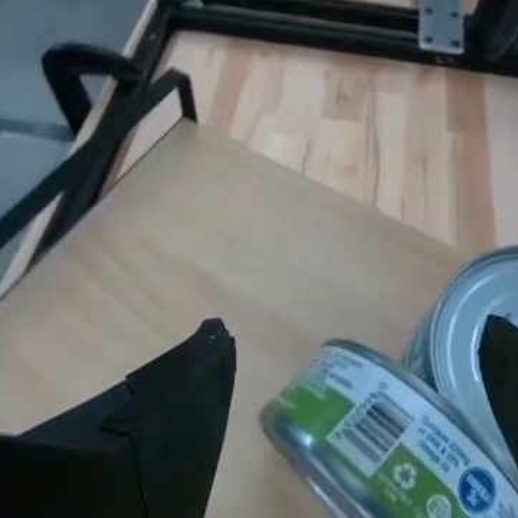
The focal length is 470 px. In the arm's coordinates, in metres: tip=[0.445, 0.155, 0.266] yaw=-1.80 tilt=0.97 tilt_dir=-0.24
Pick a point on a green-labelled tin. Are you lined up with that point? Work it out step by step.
Green-labelled tin: at (389, 438)
Spot straight below the gripper: (352, 371)
Offset right in the picture ≈ 0.008 m
Offset up in the picture ≈ -0.019 m
Picture right, in the arm's axes = (cos(yaw), sin(yaw)) = (cos(-1.80), sin(-1.80)) = (-0.227, -0.974)
Picture up, in the arm's axes = (-sin(yaw), cos(yaw)) = (0.974, -0.227)
Move = offset right * picture right + offset up * picture up = 0.008 * (-0.227, -0.974) + (-0.019) * (0.974, -0.227) = (-0.020, -0.003) m
New position = tip + move = (0.445, 0.155) + (-0.020, -0.003) = (0.425, 0.152) m
Length of the move = sqrt((-0.020)^2 + (-0.003)^2) = 0.02022 m
Lined up (within 0.02 m)? 0.02022 >= 0.02, so no
